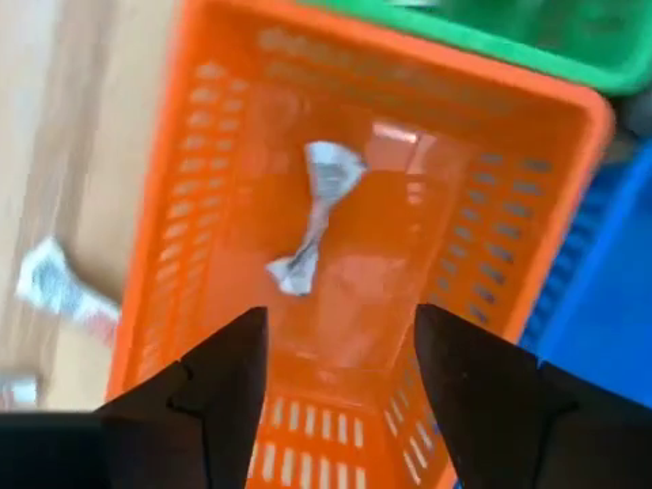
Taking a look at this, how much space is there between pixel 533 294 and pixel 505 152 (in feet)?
0.175

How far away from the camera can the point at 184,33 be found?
0.112 metres

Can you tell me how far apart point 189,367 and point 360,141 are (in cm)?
12.0

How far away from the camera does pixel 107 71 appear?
0.532 feet

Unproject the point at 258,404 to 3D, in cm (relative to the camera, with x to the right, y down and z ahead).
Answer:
(-1.4, 3.4, 9.2)

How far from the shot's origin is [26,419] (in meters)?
0.033

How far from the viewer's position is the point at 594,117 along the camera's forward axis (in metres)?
0.117

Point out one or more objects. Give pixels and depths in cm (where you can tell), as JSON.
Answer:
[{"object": "orange bin", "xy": [201, 245]}, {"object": "twisted packet", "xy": [314, 216], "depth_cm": 16.9}]

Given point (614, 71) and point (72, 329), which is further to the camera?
point (72, 329)

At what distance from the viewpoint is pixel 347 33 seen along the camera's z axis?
0.368 ft

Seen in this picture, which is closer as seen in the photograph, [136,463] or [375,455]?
[136,463]

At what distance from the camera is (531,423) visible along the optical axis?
6.3cm

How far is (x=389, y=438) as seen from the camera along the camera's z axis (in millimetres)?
183

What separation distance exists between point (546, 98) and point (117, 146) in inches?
5.84

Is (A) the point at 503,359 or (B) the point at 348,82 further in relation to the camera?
(B) the point at 348,82

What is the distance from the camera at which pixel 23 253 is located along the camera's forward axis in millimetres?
177

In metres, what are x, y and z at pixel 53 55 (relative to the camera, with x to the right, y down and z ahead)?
(-0.104, -0.072, 0.161)
